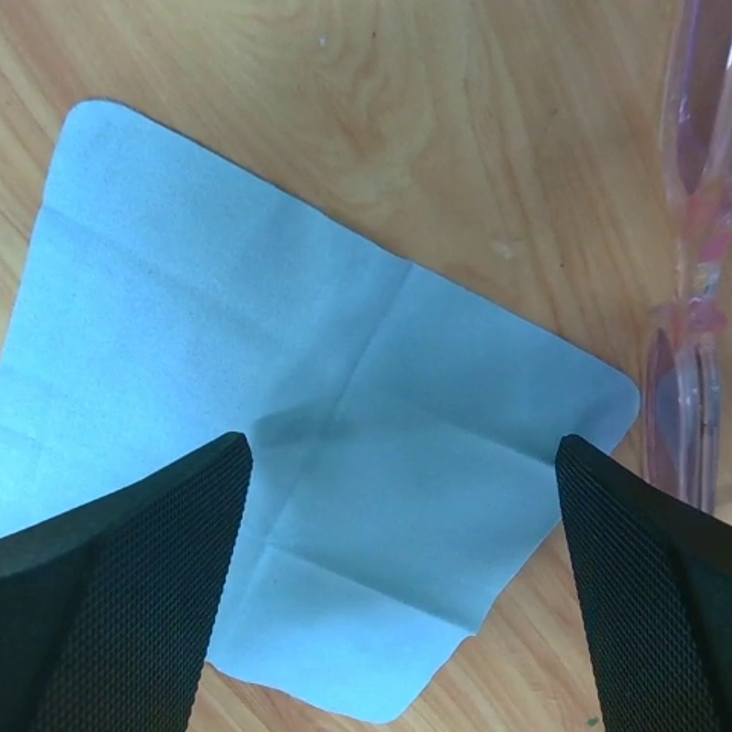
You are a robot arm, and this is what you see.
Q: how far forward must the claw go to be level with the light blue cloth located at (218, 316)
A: 1.9 cm.
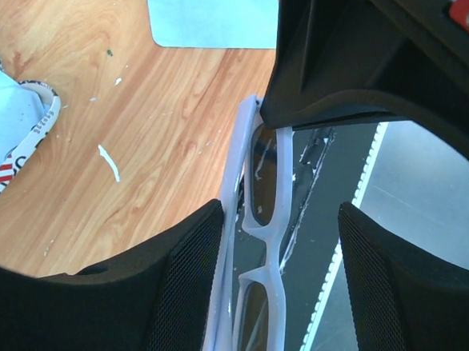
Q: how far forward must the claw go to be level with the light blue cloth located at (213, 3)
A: 26.1 cm.
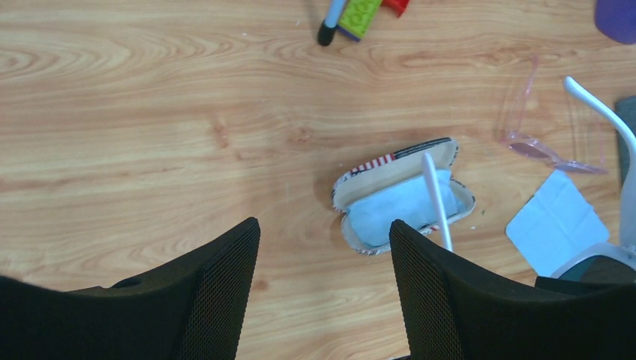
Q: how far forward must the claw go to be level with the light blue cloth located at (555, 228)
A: 16.5 cm.
